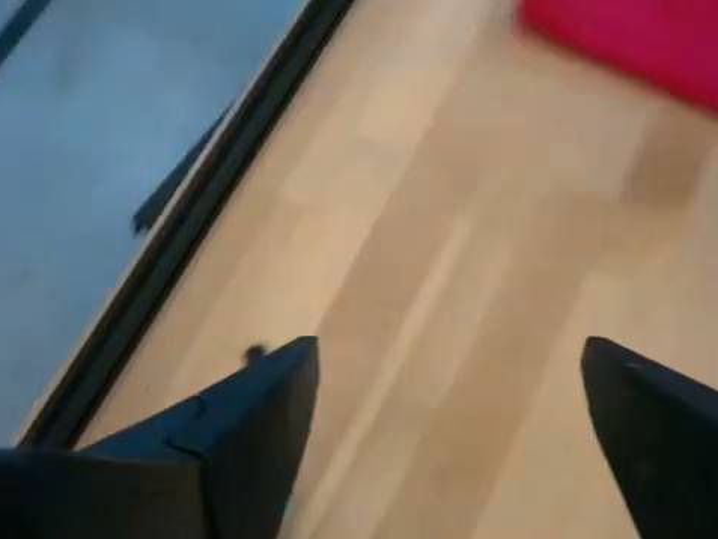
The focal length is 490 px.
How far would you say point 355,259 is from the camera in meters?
0.34

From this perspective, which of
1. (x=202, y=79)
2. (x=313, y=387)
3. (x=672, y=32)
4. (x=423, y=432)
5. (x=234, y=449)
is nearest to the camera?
(x=234, y=449)

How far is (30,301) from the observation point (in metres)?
1.15

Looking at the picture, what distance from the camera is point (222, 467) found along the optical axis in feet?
0.21

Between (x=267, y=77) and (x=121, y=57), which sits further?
(x=121, y=57)

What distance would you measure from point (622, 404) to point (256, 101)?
1.139ft

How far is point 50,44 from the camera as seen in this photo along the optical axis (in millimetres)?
1338

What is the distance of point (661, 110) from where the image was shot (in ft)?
1.12

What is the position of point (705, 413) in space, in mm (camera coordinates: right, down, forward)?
(49, 20, 64)

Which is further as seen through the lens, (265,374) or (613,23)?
(613,23)

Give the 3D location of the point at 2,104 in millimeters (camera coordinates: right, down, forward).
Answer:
(-883, -411, 1307)

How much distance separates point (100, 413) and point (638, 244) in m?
0.38

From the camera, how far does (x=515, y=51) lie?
0.37 meters

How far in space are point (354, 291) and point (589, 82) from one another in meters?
0.24

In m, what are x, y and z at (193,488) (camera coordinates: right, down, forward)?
(-0.019, 0.026, 0.058)

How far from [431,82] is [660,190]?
0.19 m

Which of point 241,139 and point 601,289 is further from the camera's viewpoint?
point 241,139

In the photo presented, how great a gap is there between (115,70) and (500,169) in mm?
1265

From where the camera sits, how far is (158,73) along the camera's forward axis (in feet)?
4.17

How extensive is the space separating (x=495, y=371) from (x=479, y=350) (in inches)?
0.68

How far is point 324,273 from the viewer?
0.34m

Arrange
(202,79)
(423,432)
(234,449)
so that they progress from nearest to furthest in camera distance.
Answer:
(234,449), (423,432), (202,79)

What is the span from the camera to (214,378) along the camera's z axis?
0.33 metres
